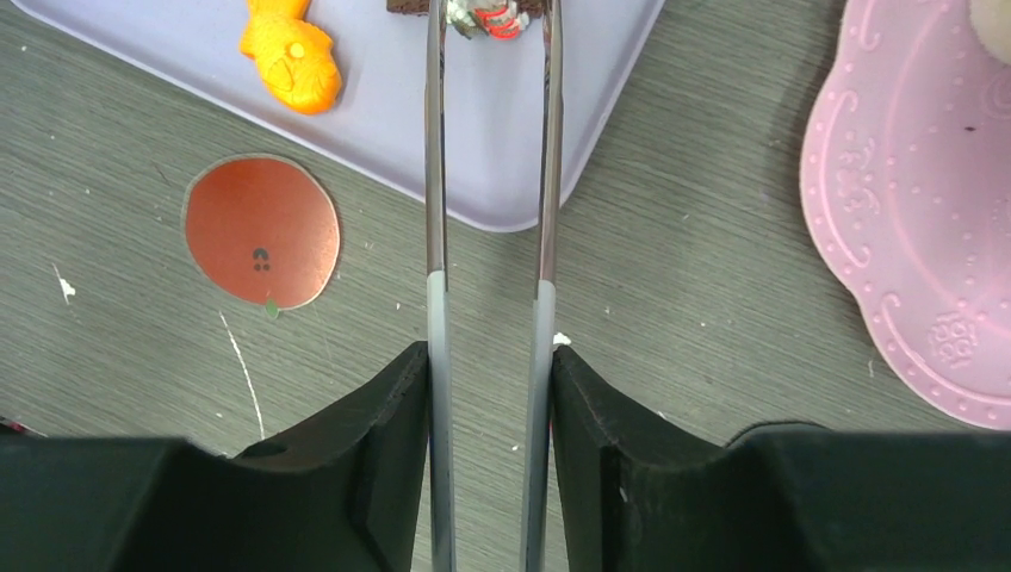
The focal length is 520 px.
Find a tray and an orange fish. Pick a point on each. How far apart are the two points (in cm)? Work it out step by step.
Tray: pixel (173, 36), depth: about 25.1 cm
Orange fish: pixel (289, 48), depth: about 22.8 cm
Offset across the image: about 6.9 cm
Depth offset = 25.1 - 22.8 = 2.3 cm
Distance = sqrt(offset across the image^2 + depth offset^2) = sqrt(6.9^2 + 2.3^2) = 7.3 cm
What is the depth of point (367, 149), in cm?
24.7
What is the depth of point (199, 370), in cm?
28.8
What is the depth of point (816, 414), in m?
0.242
